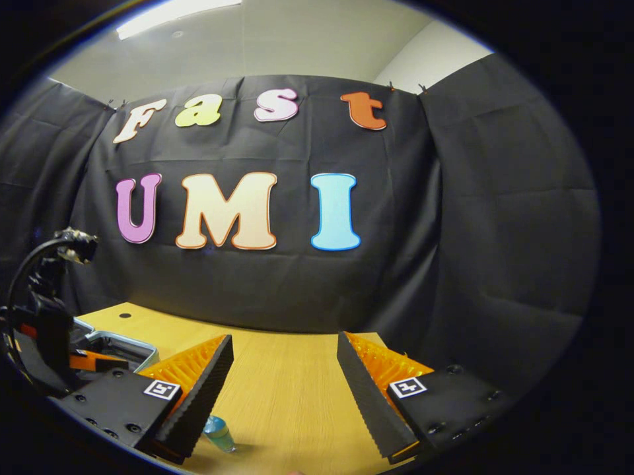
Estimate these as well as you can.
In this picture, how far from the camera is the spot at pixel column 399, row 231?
750 millimeters
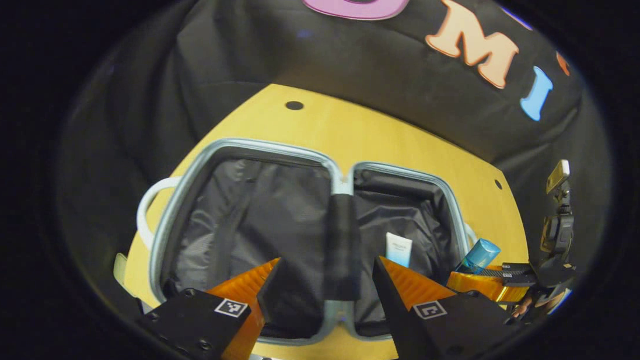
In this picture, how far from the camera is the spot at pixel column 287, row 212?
264 millimeters
